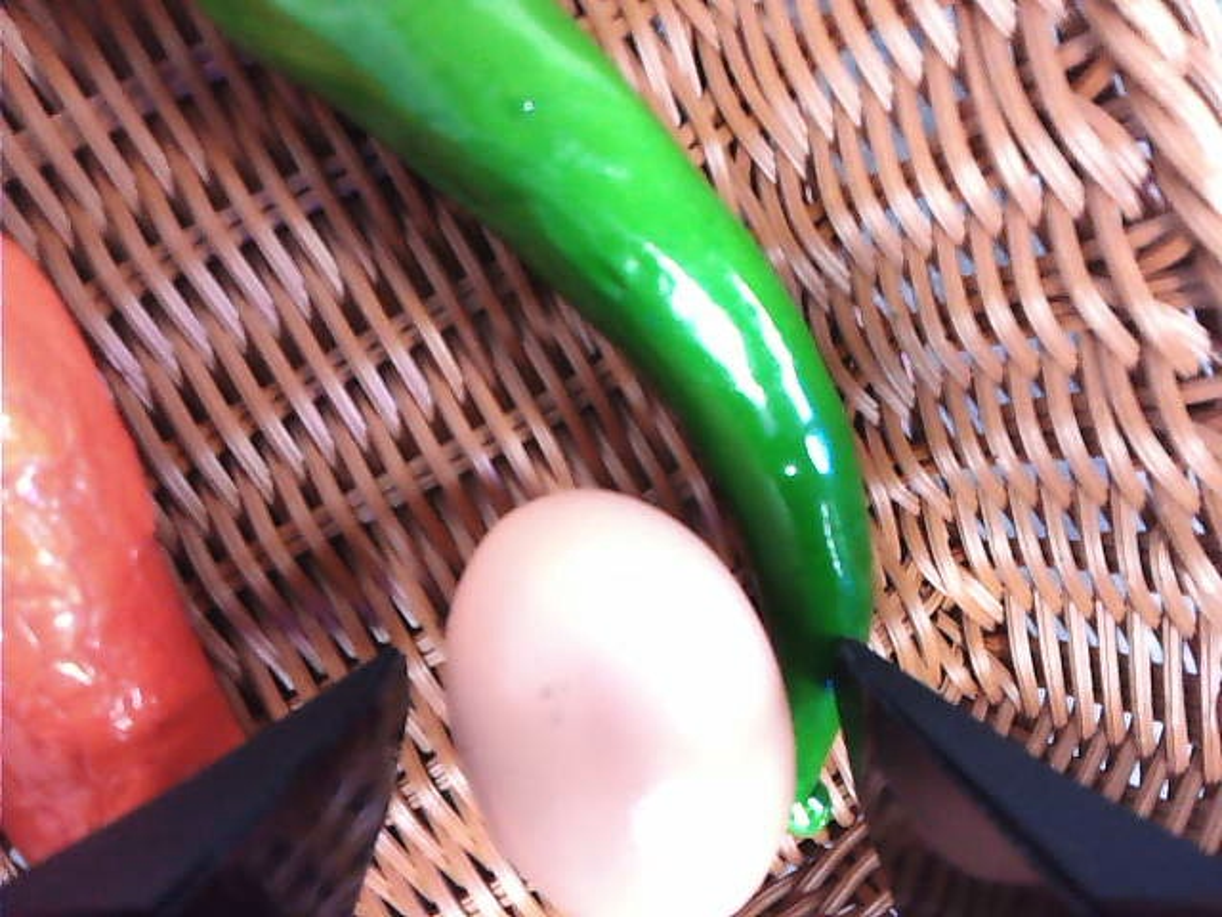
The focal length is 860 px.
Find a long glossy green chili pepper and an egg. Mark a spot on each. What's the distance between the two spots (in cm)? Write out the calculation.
Long glossy green chili pepper: at (650, 287), depth ≈ 10.8 cm
Egg: at (621, 707), depth ≈ 10.2 cm
Difference across the image ≈ 5.1 cm
Depth difference = 10.8 − 10.2 = 0.6 cm
Total distance = √(difference across the image² + depth difference²) = √(5.1² + 0.6²) = 5.1 cm
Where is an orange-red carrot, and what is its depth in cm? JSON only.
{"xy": [88, 593], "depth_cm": 10.0}
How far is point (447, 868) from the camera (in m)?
0.141
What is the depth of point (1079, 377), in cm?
11.8
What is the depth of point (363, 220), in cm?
12.8
